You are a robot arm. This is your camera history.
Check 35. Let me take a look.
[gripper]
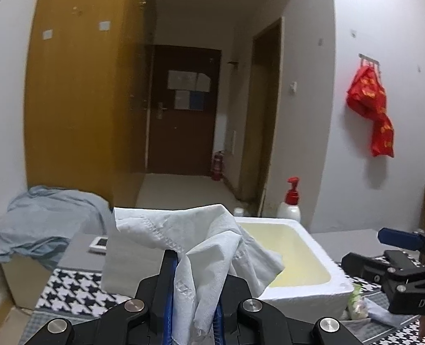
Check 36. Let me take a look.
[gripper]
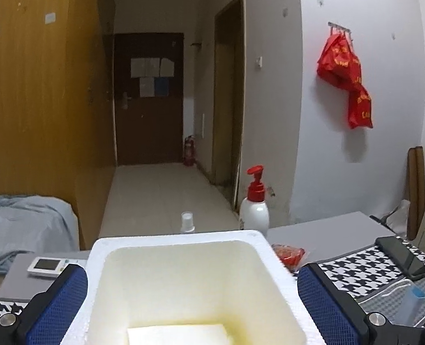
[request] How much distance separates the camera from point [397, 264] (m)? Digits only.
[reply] 0.418
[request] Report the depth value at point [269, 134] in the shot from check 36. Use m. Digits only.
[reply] 1.732
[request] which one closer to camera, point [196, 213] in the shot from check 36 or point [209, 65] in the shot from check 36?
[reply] point [196, 213] in the shot from check 36
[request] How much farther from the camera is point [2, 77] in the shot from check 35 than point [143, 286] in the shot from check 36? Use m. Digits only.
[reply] 0.654
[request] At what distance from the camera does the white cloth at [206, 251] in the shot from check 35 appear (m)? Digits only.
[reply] 0.101
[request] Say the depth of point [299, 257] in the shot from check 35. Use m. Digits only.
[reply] 0.301
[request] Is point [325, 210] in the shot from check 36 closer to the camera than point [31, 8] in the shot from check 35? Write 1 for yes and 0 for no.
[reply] 0
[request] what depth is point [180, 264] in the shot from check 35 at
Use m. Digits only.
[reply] 0.099
